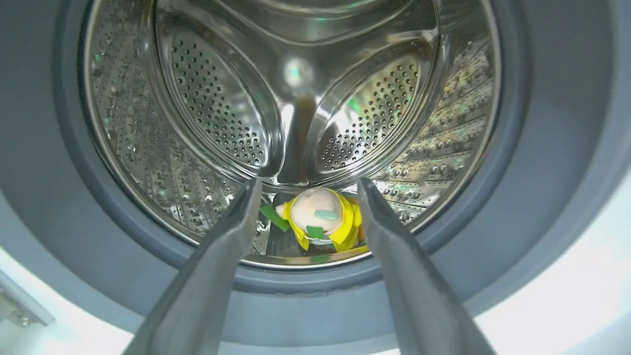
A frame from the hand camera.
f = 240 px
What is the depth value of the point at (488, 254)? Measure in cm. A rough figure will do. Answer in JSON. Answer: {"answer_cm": 17}
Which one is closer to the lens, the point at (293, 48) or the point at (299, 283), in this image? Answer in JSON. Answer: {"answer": "point at (299, 283)"}
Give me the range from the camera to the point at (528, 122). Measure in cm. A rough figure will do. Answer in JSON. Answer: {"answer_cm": 14}
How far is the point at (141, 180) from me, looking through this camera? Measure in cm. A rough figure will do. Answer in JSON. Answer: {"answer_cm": 23}
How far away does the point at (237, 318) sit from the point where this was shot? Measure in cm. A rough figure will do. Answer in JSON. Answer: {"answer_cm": 21}
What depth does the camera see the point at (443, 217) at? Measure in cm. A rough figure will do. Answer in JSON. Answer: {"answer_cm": 21}
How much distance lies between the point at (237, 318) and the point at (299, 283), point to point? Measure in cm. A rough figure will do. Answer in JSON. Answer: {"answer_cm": 7}
